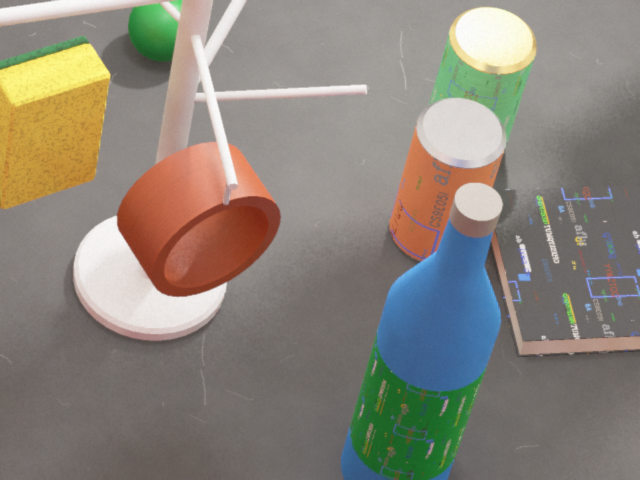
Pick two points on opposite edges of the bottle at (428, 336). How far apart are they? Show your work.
Physical size ≈ 7.4 cm
Endpoints: (380, 322), (490, 354)
Size in the image = √((490 − 380)² + (354 − 322)²) = 115 px
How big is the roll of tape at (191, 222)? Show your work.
Physical size ≈ 9.2 cm
Endpoints: (137, 259), (258, 178)
Size in the image = √((258 − 137)² + (259 − 178)²) = 146 px
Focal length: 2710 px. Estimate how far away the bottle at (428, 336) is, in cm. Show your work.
Depth = focal length × physical size / size in the image = 2710 × 7.4 / 115 = 174.4 cm
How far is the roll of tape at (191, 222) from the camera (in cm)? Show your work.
Depth = focal length × physical size / size in the image = 2710 × 9.2 / 146 = 170.8 cm
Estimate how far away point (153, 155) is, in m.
2.046
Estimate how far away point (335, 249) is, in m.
2.017
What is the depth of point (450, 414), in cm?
179.1
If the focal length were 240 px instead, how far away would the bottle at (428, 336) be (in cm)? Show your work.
Depth = focal length × physical size / size in the image = 240 × 7.4 / 115 = 15.4 cm
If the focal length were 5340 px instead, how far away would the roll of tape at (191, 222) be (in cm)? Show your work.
Depth = focal length × physical size / size in the image = 5340 × 9.2 / 146 = 336.5 cm
